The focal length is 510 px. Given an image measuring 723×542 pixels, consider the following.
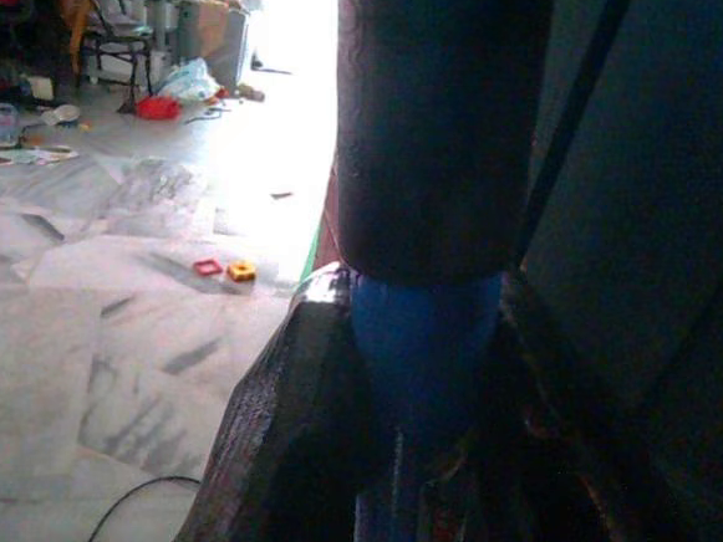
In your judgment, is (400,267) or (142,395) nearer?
(400,267)

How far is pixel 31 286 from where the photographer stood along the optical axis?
1.290 m

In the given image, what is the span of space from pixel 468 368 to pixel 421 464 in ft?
0.060

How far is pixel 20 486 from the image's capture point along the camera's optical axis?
2.861 feet

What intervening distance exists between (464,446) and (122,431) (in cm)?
106.8

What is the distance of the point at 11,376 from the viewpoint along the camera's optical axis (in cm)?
105.0

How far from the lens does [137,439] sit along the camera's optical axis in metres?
0.979

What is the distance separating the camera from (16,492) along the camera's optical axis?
864 mm

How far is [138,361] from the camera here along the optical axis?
1145mm

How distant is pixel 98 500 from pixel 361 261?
1.006m

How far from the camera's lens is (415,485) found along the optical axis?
0.252ft

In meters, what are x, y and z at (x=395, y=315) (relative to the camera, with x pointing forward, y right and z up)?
(0.062, 0.004, -0.005)

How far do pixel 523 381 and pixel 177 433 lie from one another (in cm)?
106.3

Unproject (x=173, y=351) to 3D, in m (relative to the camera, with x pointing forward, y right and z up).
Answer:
(1.190, -0.437, -0.186)

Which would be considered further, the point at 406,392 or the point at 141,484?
the point at 141,484

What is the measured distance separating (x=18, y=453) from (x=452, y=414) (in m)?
1.093

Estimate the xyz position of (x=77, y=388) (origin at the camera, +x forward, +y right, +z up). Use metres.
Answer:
(1.053, -0.582, -0.241)

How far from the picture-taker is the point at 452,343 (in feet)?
0.209

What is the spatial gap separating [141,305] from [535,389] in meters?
1.380

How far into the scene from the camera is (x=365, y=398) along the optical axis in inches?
2.69

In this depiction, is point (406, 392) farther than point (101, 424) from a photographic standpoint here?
No
